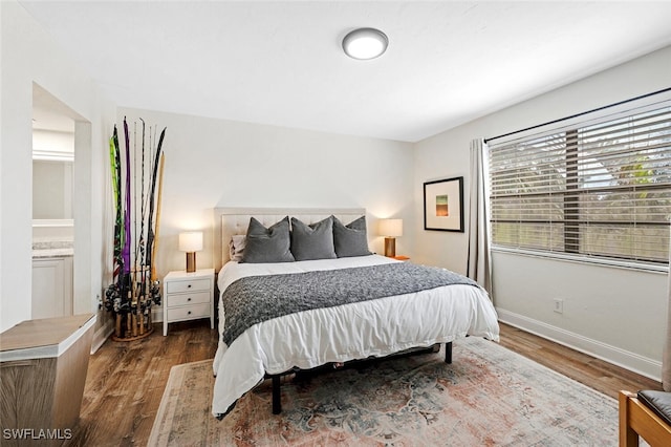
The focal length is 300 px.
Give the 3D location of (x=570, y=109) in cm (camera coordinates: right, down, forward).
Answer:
(214, -104, 274)

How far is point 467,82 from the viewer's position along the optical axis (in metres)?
2.71

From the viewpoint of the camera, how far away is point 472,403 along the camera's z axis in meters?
1.90

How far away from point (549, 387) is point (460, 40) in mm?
2468

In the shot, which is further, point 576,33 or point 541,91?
point 541,91

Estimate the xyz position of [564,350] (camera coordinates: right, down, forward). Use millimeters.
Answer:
(2041, 1135, 2678)

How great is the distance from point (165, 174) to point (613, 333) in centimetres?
458

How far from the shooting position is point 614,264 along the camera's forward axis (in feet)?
8.06

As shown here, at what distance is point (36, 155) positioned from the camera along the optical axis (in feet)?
10.7

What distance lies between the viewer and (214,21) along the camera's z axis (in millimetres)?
1882

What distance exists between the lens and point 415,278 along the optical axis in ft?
7.50

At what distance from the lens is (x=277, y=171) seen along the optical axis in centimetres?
397

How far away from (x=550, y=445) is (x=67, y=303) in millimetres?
3857

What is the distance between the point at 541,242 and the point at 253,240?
3.01 m

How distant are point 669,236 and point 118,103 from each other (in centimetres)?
502

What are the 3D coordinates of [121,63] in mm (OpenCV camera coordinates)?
(-1705, -1272, 2391)

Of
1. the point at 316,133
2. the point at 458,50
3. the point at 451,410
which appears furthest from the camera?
the point at 316,133

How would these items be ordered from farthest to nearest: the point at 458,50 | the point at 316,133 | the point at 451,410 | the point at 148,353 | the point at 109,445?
the point at 316,133, the point at 148,353, the point at 458,50, the point at 451,410, the point at 109,445

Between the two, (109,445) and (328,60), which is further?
(328,60)

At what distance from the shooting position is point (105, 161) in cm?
295

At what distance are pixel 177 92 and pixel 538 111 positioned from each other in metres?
3.57

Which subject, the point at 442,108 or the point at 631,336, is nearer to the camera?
the point at 631,336

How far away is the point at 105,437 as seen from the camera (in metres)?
1.62
